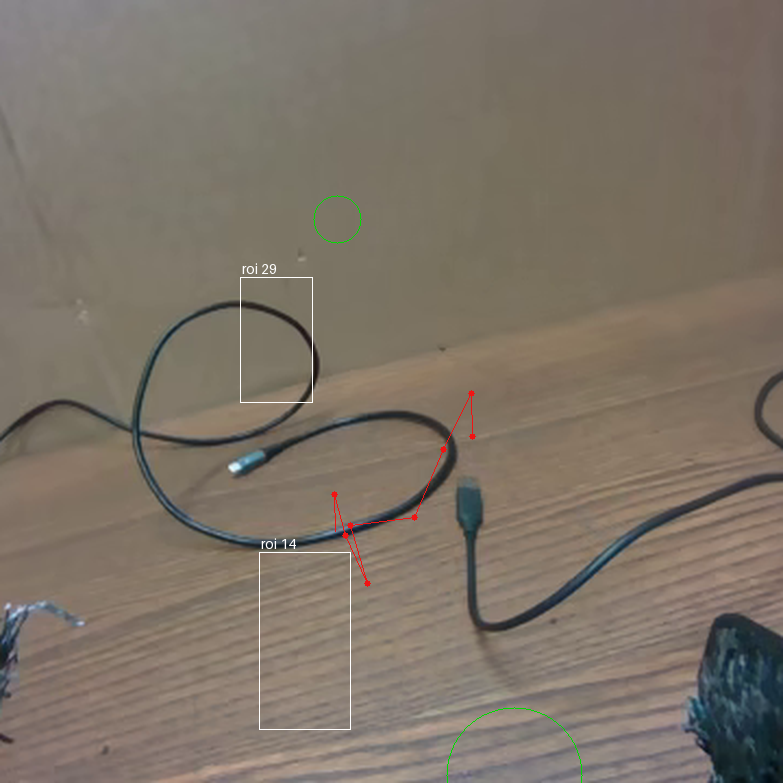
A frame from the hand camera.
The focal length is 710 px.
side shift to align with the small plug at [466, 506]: Right 60 millimeters
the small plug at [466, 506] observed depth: 417 millimeters
